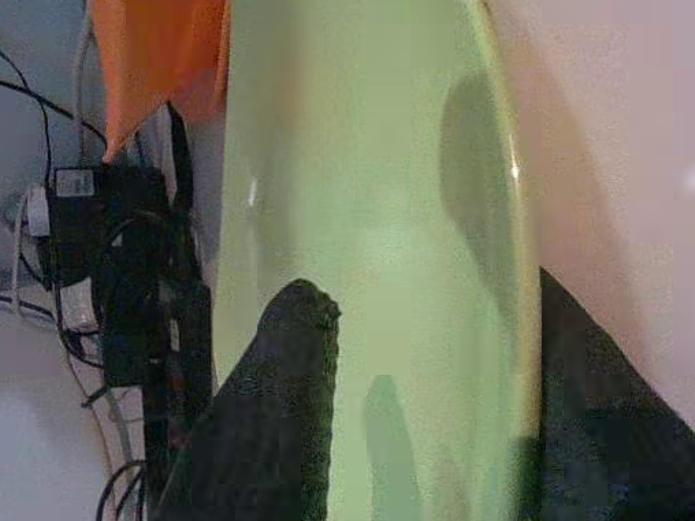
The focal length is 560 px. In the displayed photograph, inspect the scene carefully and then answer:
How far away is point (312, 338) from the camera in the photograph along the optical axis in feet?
0.270

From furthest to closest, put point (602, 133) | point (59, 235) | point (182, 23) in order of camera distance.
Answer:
point (59, 235) > point (182, 23) > point (602, 133)

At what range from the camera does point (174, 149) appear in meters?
0.464

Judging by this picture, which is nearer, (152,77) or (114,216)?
(152,77)

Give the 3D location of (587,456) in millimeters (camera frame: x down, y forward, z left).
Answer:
(22, 61, -27)

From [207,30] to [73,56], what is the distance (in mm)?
301

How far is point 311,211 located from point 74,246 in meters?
0.434

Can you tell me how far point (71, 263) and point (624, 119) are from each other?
22.30 inches

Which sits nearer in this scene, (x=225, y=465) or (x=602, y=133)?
(x=225, y=465)

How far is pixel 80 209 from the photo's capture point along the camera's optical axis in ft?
1.787

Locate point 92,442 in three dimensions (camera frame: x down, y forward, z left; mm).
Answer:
(197, 607, 275)

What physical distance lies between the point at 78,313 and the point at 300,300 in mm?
532

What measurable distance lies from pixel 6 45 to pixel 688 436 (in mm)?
577

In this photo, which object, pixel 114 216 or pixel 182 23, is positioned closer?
pixel 182 23

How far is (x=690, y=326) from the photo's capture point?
0.076 m

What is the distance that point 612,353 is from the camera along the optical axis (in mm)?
71

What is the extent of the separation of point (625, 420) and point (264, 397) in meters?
0.043

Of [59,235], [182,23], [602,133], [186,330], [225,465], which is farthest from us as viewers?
[59,235]

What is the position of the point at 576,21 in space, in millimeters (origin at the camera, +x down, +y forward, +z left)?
(-40, 91, -38)

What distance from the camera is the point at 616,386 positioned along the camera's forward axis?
6.6 centimetres

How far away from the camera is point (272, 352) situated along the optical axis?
0.078 m

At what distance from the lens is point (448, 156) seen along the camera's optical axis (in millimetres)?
106

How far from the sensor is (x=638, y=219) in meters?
0.083
